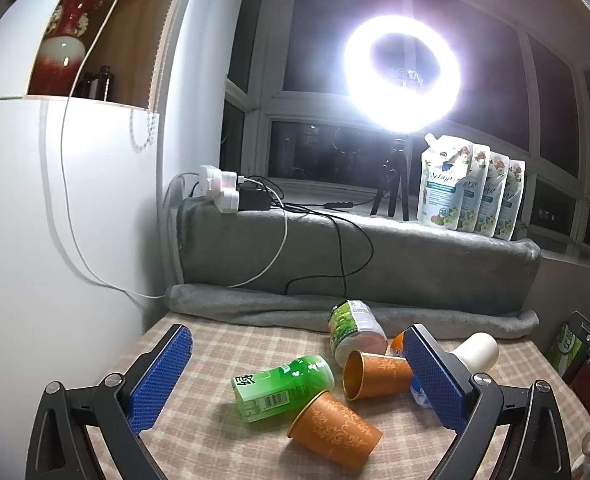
depth excess of the point at [345, 141] over the point at [484, 238] (m): 0.72
distance from camera to the checked tablecloth @ [221, 452] (m): 0.20
the green-labelled jar @ [354, 329] distance from viewpoint (m): 0.33
